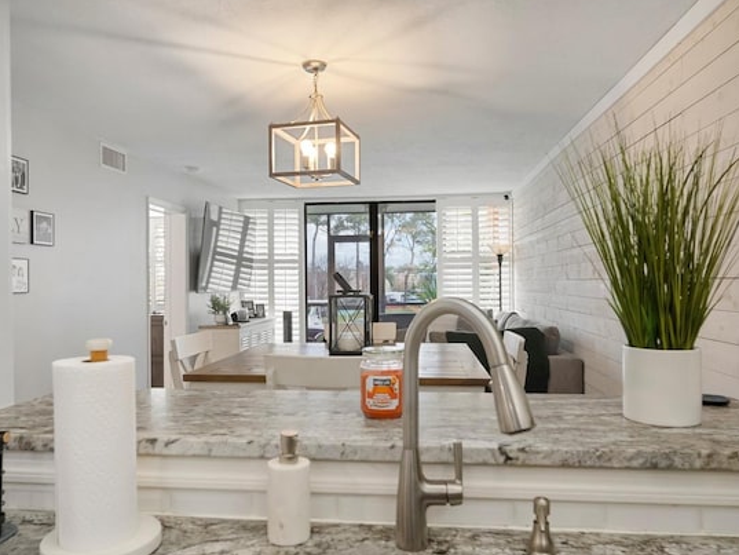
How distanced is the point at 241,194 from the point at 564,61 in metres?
5.04

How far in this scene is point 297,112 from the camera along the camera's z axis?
3.64m

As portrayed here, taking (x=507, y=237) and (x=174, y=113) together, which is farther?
(x=507, y=237)

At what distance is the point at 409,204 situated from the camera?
739 centimetres

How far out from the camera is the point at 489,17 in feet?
7.84

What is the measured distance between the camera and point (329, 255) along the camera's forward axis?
7466 mm

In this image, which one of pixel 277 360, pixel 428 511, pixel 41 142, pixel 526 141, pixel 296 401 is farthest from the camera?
pixel 526 141

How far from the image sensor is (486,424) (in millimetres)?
1087

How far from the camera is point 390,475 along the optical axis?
980 mm

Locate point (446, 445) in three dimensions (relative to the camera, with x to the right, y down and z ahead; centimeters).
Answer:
(14, 30, 96)

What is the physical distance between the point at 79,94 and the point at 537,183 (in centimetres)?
414

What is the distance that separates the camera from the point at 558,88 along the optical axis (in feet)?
10.8

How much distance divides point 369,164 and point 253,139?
1335 mm

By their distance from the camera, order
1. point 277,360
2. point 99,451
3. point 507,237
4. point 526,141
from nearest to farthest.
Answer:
point 99,451
point 277,360
point 526,141
point 507,237

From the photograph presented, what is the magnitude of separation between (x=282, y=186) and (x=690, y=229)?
5.71 m

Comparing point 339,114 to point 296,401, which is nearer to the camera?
point 296,401

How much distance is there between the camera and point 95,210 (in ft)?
13.7

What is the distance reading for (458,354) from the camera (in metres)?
2.93

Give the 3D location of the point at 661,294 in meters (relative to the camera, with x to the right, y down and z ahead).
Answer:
(0.56, 0.03, 1.05)

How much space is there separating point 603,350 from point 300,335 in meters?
4.55

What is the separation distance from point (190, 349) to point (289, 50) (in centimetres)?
165

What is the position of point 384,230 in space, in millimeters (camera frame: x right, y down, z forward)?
(205, -647, 7442)

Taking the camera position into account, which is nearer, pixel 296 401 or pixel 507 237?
pixel 296 401
